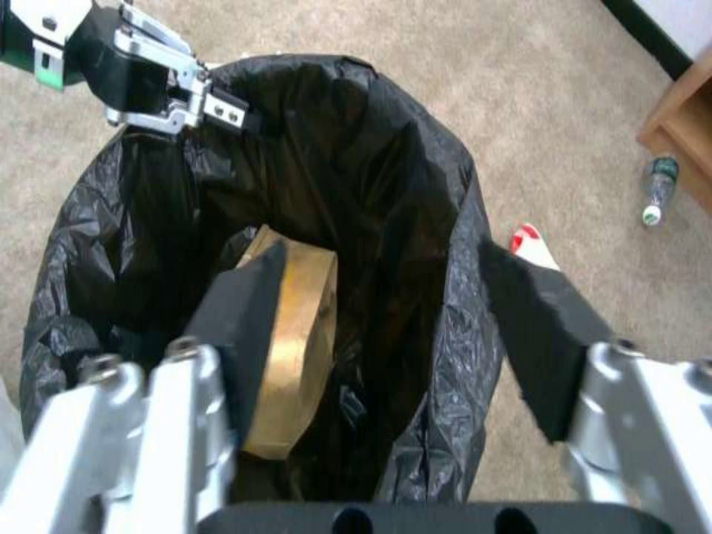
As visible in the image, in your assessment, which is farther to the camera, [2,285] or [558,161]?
[558,161]

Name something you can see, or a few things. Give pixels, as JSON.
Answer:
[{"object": "brown paper bag", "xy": [297, 349]}]

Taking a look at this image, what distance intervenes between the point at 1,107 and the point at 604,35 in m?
1.486

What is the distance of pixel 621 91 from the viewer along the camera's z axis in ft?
3.360

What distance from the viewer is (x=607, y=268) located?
809 millimetres

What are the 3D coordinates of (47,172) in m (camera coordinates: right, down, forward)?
(-0.537, -0.125, 0.620)

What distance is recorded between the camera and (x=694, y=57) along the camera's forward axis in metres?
1.057

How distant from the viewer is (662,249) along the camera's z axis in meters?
0.865

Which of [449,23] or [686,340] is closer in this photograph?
[686,340]

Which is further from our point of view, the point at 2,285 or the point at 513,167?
the point at 513,167

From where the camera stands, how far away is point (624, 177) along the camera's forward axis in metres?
0.916

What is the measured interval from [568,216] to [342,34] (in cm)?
62.0

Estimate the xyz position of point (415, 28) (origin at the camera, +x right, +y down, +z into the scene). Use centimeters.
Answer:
(14.8, -46.1, 92.1)

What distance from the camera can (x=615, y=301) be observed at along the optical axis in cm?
78.5

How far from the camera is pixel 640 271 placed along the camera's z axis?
2.718 ft

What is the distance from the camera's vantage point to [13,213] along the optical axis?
587mm

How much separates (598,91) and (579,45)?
12.9 cm

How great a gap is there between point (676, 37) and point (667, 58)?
4.2 cm
